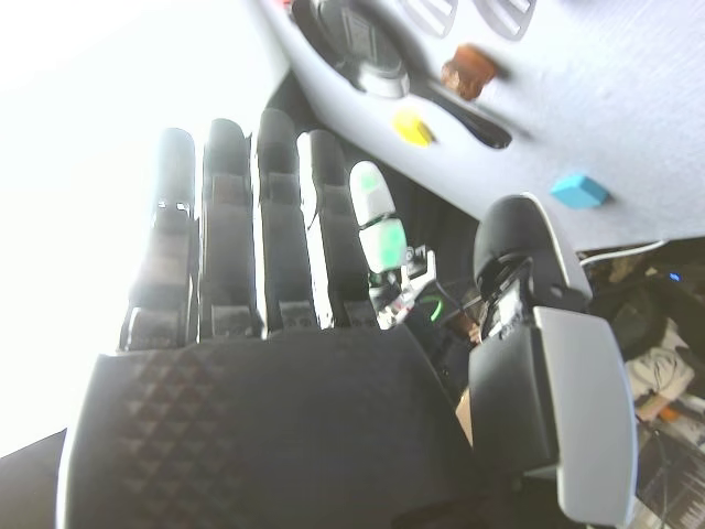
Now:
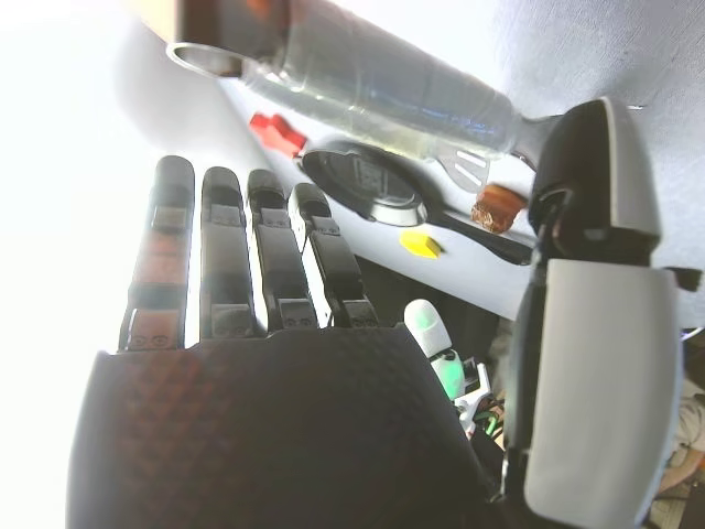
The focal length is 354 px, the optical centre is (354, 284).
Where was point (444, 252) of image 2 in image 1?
[435, 142]
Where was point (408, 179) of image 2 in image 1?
[393, 38]
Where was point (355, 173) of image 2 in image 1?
[345, 30]
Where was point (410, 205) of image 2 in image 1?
[397, 74]
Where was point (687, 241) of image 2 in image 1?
[643, 122]
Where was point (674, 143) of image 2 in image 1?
out of view
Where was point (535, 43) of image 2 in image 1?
out of view
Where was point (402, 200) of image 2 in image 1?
[390, 68]
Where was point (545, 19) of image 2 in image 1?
out of view
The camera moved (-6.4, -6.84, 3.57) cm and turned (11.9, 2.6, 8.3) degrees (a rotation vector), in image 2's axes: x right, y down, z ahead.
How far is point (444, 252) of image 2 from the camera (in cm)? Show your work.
Same point in image 1: (435, 142)
Lens distortion: small
Without the rotation = (435, 142) rotated by (-11.9, -2.6, -8.3) degrees = (399, 214)
Parallax in x = 399 − 444 = -45 px
Pixels from centre = 399 − 354 = 45 px
Depth = (focal length × move right − pixels from centre × move ahead) ÷ parallax = (354 × (-6.4) − 45 × 3.57) ÷ (-45) = (-2265.6 − 160.65) ÷ (-45) = -2426.25 ÷ (-45) = 53.9 cm
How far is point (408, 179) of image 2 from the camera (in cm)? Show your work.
Same point in image 1: (393, 38)
Lens distortion: too large to triangulate
Estimated depth ≈ 35.5 cm
